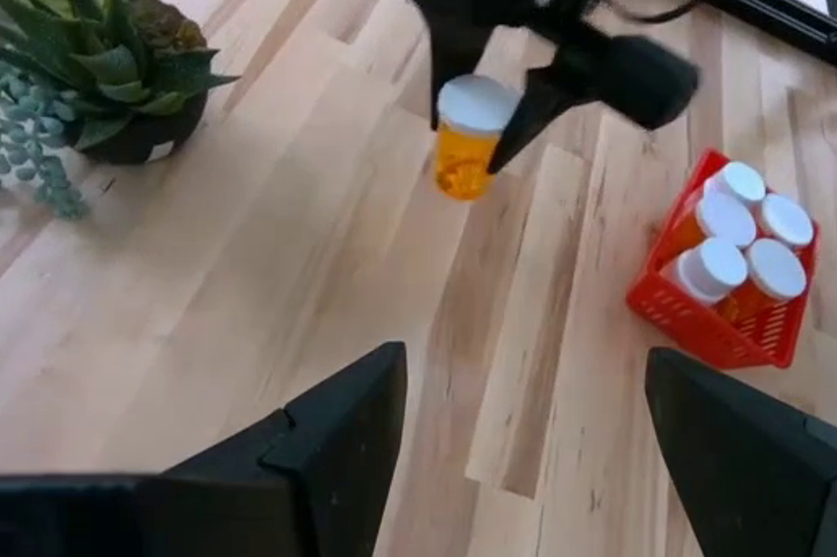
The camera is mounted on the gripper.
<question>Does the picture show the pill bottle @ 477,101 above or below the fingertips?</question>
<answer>above</answer>
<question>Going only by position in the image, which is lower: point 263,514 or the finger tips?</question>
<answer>point 263,514</answer>
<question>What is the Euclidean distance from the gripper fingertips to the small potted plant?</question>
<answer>28.4 cm</answer>
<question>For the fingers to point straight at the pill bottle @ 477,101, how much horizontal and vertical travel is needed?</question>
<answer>left: 1.6 cm / up: 5.0 cm</answer>
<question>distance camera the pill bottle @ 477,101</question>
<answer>29.3 cm</answer>
